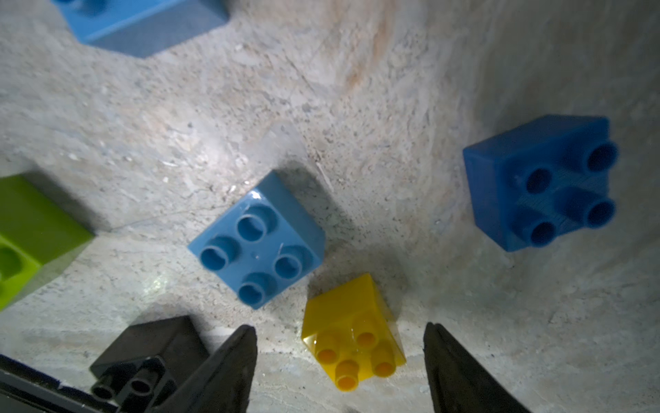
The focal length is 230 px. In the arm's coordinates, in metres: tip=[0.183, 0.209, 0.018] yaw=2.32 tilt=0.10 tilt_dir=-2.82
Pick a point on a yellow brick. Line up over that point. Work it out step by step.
Yellow brick: pixel (349, 326)
Where the gripper would land: (337, 336)
Offset right in the image ~ 0.004 m
Offset up in the image ~ 0.010 m
Image right, in the arm's axes = (cos(yaw), sin(yaw)) = (cos(2.32), sin(2.32)) = (-0.681, 0.732)
Image up, in the arm's axes = (-sin(yaw), cos(yaw)) = (-0.732, -0.681)
Move = offset right * image right + offset up * image up = 0.004 * (-0.681, 0.732) + 0.010 * (-0.732, -0.681) = (-0.010, -0.004) m
New position = tip + move = (0.183, 0.209) + (-0.010, -0.004) = (0.173, 0.205) m
Length of the move = sqrt((-0.010)**2 + (-0.004)**2) = 0.011 m
Already lined up (within 0.02 m)? 0.011 < 0.02, so yes
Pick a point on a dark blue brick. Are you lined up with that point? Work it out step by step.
Dark blue brick: pixel (537, 169)
Where the gripper would land: (337, 336)
Offset right in the image ~ 0.058 m
Offset up in the image ~ 0.066 m
Image right, in the arm's axes = (cos(yaw), sin(yaw)) = (cos(2.32), sin(2.32)) = (-0.681, 0.732)
Image up, in the arm's axes = (-sin(yaw), cos(yaw)) = (-0.732, -0.681)
Move = offset right * image right + offset up * image up = 0.058 * (-0.681, 0.732) + 0.066 * (-0.732, -0.681) = (-0.088, -0.002) m
New position = tip + move = (0.183, 0.209) + (-0.088, -0.002) = (0.095, 0.207) m
Length of the move = sqrt((-0.088)**2 + (-0.002)**2) = 0.088 m
Lined up (within 0.02 m)? 0.088 >= 0.02, so no
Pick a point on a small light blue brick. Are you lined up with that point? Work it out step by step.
Small light blue brick: pixel (262, 245)
Where the gripper would land: (337, 336)
Offset right in the image ~ -0.024 m
Offset up in the image ~ 0.043 m
Image right, in the arm's axes = (cos(yaw), sin(yaw)) = (cos(2.32), sin(2.32)) = (-0.681, 0.732)
Image up, in the arm's axes = (-sin(yaw), cos(yaw)) = (-0.732, -0.681)
Move = offset right * image right + offset up * image up = -0.024 * (-0.681, 0.732) + 0.043 * (-0.732, -0.681) = (-0.015, -0.047) m
New position = tip + move = (0.183, 0.209) + (-0.015, -0.047) = (0.168, 0.162) m
Length of the move = sqrt((-0.015)**2 + (-0.047)**2) = 0.049 m
Lined up (within 0.02 m)? 0.049 >= 0.02, so no
